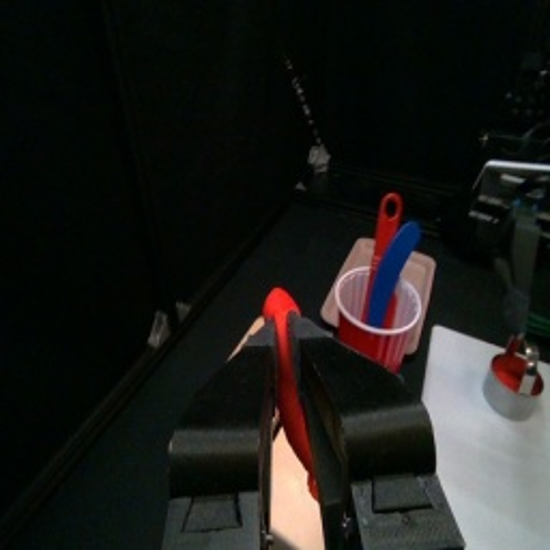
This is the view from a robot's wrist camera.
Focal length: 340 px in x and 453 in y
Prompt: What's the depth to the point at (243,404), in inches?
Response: 3.2 inches

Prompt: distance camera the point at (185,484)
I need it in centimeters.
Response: 7.0 centimeters

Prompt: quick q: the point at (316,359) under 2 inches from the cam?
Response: No

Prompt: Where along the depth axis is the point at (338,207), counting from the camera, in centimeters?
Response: 81.9 centimeters

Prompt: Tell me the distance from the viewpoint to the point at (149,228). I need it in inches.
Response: 19.4 inches

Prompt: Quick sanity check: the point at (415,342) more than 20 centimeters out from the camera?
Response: Yes

